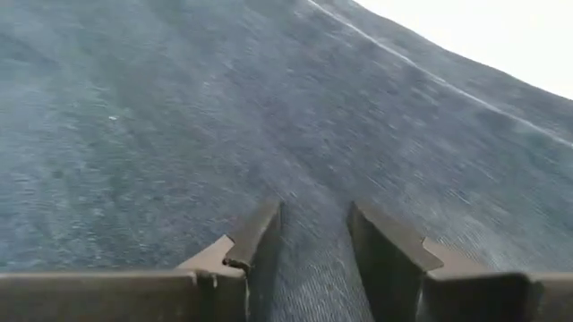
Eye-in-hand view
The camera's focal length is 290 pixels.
> I want to know how far the point at column 406, row 128 is from the camera. [metres] Format: JSON
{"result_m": 0.136}
> distance camera the point at column 246, row 56
[metres] Format: JSON
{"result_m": 0.157}
> Give me the range from the camera to the point at column 214, row 69. [metres] Format: JSON
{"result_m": 0.153}
> Taking 0.4 m as the threshold, is the point at column 119, row 97 beyond it from the camera? Format: JSON
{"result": false}
> Depth to the point at column 166, row 247, please. [metres] Format: JSON
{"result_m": 0.109}
> is the point at column 311, row 132 closer than 0.29 m to the camera
Format: JSON
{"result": true}
